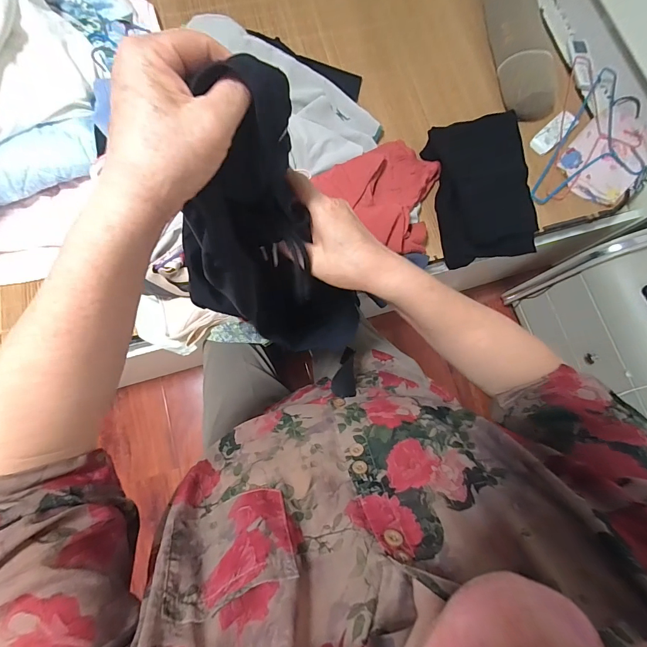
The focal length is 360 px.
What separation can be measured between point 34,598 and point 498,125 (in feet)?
3.481

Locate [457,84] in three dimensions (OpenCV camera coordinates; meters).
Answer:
(0.358, -0.645, 0.942)

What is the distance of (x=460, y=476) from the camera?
10.77 inches

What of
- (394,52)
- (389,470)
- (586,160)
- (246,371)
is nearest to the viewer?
(389,470)

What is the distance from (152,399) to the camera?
1.121 metres

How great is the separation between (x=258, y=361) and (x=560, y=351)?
2.742 ft

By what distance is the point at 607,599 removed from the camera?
0.191 metres

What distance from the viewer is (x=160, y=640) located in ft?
0.638

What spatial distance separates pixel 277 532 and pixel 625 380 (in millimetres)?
925

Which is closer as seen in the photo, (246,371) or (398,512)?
(398,512)

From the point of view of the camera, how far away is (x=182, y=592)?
0.222 m

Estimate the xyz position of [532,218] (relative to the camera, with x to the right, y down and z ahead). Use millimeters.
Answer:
(482, -245, 823)

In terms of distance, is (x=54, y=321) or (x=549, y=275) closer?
(x=54, y=321)

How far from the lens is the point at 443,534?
23.6 centimetres

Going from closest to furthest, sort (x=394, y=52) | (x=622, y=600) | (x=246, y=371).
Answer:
1. (x=622, y=600)
2. (x=246, y=371)
3. (x=394, y=52)

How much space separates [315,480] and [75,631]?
166 millimetres

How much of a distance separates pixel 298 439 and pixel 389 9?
4.045 ft

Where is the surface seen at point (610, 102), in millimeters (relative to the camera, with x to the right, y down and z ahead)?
(755, -584, 930)

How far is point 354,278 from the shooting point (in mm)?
313

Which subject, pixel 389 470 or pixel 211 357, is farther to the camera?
pixel 211 357

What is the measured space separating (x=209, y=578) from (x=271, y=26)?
1.202 m

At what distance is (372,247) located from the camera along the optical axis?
310 millimetres

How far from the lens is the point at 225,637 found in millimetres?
205
